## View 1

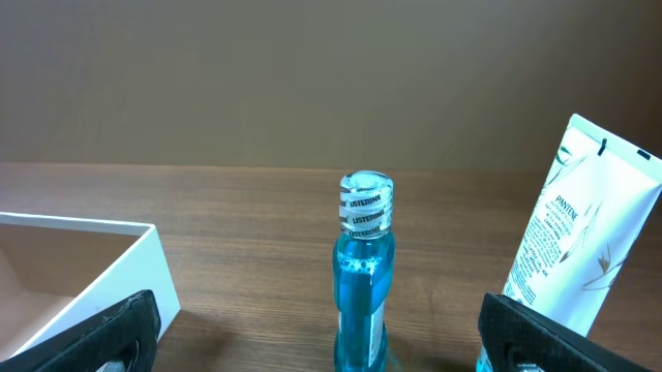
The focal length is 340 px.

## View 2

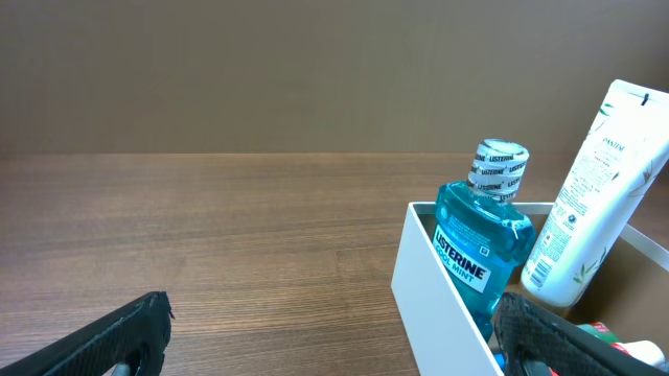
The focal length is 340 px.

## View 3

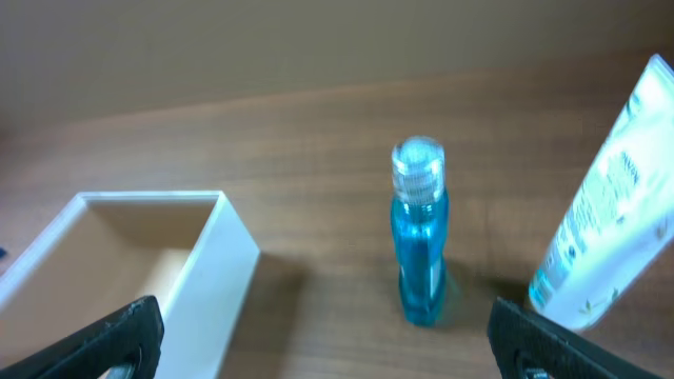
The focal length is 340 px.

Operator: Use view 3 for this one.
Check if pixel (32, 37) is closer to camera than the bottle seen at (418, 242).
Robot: no
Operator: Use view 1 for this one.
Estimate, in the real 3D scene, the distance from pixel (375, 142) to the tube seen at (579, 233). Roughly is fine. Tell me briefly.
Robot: About 18 inches, straight-line.
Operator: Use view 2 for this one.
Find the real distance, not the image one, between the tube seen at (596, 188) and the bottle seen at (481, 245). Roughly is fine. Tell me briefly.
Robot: They're about 4 inches apart.
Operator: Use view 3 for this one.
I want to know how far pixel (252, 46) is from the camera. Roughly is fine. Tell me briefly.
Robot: It's 23 inches away.
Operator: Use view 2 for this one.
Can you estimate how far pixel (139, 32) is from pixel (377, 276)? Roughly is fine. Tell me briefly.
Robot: About 18 inches apart.
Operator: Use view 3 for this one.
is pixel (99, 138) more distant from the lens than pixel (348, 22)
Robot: yes
